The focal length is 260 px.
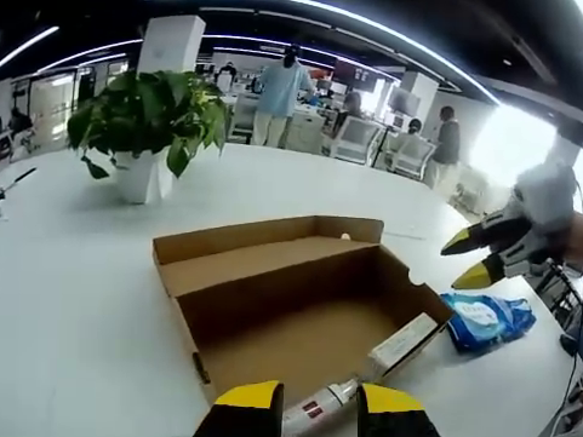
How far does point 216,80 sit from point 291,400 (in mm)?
5417

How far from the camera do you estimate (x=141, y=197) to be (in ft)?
1.621

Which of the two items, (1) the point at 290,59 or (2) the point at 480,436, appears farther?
(1) the point at 290,59

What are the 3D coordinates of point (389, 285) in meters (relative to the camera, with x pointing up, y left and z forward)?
(-0.096, -0.144, 0.346)

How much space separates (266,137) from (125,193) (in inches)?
95.26

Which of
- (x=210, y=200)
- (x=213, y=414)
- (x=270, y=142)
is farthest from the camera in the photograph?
(x=270, y=142)

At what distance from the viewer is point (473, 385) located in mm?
246

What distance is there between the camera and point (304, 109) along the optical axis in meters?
3.085

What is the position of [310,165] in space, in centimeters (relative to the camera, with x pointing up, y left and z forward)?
(20.1, -6.9, 94.5)

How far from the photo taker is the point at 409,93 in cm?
308.7

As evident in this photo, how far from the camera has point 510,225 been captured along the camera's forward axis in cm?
23.3

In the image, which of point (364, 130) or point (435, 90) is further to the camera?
point (435, 90)

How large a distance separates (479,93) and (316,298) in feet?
18.933

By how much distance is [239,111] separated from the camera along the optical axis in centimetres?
291.9

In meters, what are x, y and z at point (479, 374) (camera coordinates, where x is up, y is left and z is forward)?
(-0.235, -0.296, 0.264)

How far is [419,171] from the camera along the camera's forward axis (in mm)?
2923

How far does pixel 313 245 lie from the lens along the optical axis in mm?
388

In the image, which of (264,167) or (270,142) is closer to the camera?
(264,167)

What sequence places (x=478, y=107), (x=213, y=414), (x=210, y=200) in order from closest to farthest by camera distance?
(x=213, y=414)
(x=210, y=200)
(x=478, y=107)

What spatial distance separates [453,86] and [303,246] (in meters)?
5.992

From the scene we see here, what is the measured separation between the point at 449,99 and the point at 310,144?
4.056 meters

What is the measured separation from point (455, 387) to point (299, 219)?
0.383 m

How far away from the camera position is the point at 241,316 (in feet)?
0.901
